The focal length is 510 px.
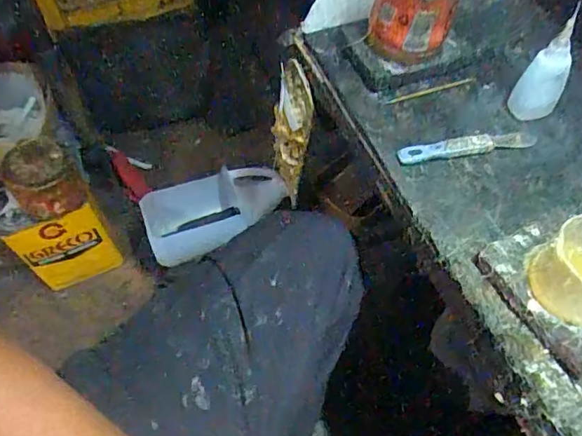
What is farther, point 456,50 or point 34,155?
point 34,155

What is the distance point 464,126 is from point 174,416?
37.2 cm

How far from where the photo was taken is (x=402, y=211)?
457 mm

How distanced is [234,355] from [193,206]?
0.564 metres

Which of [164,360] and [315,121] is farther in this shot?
[315,121]

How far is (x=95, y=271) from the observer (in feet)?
3.412

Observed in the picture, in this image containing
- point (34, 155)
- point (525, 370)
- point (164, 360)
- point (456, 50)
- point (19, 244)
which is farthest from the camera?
point (19, 244)

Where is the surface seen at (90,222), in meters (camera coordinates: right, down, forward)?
(-0.358, 0.009, 0.912)

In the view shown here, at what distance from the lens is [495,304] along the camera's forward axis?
394 mm

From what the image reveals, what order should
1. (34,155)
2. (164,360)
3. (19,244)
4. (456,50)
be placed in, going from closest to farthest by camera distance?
(164,360), (456,50), (34,155), (19,244)

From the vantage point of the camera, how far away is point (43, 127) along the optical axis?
0.996 m

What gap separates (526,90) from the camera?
0.479 metres

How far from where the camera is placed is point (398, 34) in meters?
0.496

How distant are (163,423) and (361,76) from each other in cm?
37.5

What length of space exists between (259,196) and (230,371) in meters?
0.562

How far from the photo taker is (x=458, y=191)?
451 mm

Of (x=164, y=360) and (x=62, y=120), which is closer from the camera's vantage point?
(x=164, y=360)

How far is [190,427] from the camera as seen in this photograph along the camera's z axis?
16.32 inches

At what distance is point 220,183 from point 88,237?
0.883 feet

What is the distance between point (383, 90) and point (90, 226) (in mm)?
615

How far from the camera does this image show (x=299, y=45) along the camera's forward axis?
1.955ft

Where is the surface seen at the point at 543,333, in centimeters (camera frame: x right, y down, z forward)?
(18.3, 8.4, 36.6)

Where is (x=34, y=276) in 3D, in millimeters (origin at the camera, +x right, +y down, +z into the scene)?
(-522, 119, 1030)
